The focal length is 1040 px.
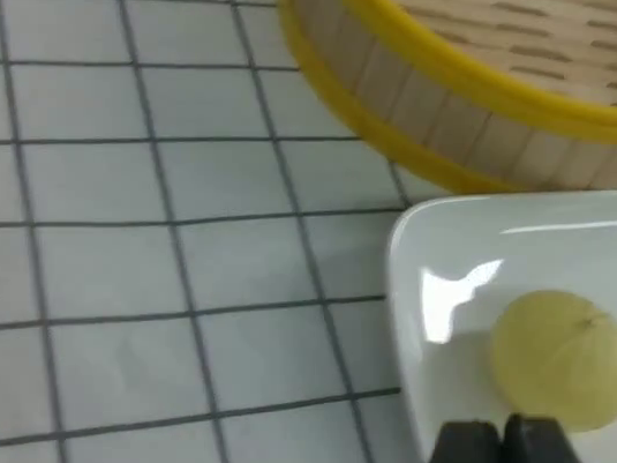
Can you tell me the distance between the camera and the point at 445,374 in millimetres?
375

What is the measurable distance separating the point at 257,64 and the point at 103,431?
0.605 feet

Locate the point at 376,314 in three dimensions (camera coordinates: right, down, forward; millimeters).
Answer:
(26, 32, 399)

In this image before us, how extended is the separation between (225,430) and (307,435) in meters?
0.028

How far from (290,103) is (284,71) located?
0.020 metres

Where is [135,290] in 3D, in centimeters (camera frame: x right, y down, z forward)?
(-6.0, 2.1, 38.2)

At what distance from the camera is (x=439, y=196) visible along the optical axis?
0.442 m

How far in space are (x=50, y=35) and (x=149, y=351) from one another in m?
0.151

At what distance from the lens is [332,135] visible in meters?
0.449

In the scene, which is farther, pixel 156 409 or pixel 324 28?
pixel 324 28

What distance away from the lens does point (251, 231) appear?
1.342 ft

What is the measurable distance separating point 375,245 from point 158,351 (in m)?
0.099

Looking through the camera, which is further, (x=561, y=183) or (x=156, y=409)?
(x=561, y=183)

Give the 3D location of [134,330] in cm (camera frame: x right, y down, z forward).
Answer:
(-5.9, 3.4, 37.2)

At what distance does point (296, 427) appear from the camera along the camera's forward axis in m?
0.364

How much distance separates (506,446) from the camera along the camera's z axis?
10.6 centimetres

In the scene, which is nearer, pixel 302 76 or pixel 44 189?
pixel 44 189

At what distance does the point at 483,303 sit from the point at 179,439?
125mm

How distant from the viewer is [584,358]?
351mm

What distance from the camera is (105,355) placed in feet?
1.196

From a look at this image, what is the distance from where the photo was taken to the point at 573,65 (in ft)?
1.496
